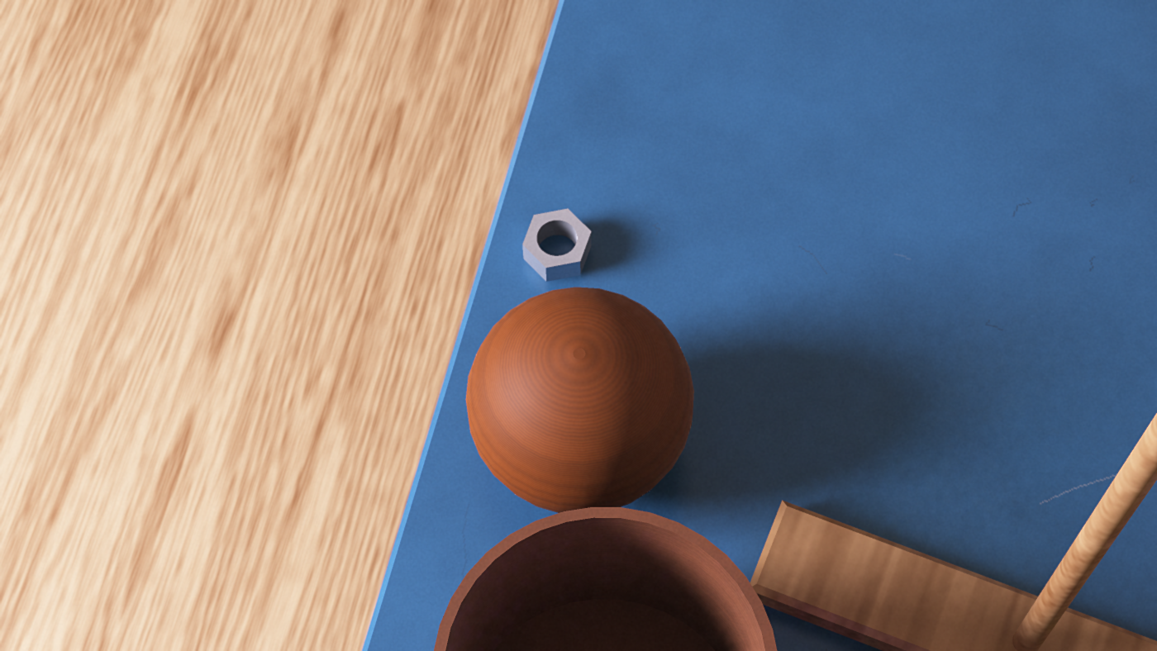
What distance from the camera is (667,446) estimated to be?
1.907 feet

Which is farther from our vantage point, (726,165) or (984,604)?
(726,165)

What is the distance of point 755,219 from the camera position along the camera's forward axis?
2.174 ft

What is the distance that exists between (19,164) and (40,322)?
0.460 feet

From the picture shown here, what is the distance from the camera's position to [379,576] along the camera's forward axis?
145.8 centimetres

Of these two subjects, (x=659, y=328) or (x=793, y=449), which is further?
(x=793, y=449)

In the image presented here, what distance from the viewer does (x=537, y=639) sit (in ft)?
1.968

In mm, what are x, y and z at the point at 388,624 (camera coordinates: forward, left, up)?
(606, 56, -88)

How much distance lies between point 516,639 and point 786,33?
23.0 cm

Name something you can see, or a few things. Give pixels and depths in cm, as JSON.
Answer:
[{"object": "nut", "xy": [554, 227], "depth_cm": 65.6}]

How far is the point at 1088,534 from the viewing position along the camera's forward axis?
501mm

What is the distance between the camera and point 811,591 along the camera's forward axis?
0.597m

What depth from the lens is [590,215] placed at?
2.178 feet

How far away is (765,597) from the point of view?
600 millimetres

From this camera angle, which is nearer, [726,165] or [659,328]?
[659,328]

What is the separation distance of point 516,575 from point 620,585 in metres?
0.044

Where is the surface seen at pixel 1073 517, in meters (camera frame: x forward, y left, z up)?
(0.619, -0.149, -0.058)

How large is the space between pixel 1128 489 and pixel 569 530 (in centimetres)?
15.1
